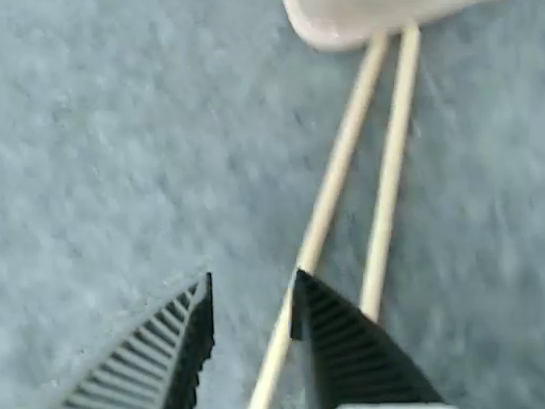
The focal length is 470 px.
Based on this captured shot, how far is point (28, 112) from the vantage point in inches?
7.84

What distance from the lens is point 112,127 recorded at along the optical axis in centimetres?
19.0

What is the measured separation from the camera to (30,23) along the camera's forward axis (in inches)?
8.16

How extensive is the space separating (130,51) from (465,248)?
15.0 centimetres

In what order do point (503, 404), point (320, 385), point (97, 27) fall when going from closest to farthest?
point (320, 385), point (503, 404), point (97, 27)

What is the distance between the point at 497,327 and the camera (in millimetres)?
150

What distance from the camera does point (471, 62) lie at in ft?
0.542

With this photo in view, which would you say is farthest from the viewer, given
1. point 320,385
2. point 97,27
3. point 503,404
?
point 97,27

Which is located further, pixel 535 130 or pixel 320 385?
pixel 535 130

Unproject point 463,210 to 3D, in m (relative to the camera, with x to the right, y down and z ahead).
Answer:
(0.063, 0.002, 0.158)

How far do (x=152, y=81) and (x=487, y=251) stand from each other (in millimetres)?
140

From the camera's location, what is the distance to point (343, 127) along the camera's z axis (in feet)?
0.554

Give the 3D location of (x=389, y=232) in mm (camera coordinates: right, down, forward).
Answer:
(40, 10, 161)

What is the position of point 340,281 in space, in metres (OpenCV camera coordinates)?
(0.024, 0.027, 0.162)

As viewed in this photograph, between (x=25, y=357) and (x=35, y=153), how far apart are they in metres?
0.082

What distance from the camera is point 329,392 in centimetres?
8.3

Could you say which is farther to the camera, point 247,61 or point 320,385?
point 247,61

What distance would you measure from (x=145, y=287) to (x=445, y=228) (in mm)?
110

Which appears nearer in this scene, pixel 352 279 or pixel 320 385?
pixel 320 385

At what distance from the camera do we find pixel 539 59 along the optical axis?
161 mm

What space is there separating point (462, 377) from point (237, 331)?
7.5 cm

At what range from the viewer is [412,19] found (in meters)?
0.172

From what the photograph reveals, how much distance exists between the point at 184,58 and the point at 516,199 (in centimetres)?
13.3
